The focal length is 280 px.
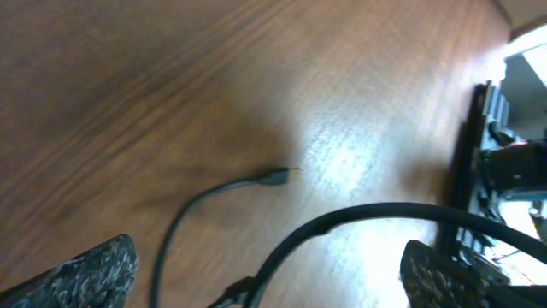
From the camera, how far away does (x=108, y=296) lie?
0.264 ft

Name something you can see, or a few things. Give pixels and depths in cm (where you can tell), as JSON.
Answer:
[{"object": "small plug", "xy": [275, 177], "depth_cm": 24.9}, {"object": "cord", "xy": [359, 218]}]

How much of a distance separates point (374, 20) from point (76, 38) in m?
0.357

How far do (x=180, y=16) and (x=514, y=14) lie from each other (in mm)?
821

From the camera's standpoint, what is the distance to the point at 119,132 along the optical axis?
196 mm

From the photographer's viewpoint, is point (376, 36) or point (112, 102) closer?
point (112, 102)

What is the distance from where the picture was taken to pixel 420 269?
85 millimetres

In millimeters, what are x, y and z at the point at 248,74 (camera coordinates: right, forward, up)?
(-24, 261, 75)

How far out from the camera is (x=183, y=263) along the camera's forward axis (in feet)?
0.643

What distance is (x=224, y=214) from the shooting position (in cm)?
21.9

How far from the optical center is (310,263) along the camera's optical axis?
0.807ft

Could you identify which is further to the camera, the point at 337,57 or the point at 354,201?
the point at 337,57

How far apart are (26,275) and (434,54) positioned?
0.548 meters

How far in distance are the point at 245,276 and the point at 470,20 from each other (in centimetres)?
65.3

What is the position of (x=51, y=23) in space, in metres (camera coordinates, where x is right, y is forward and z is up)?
(-0.155, 0.191, 0.091)

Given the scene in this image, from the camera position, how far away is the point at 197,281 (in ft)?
0.649

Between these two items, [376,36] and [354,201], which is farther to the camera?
[376,36]

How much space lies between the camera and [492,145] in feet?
1.331
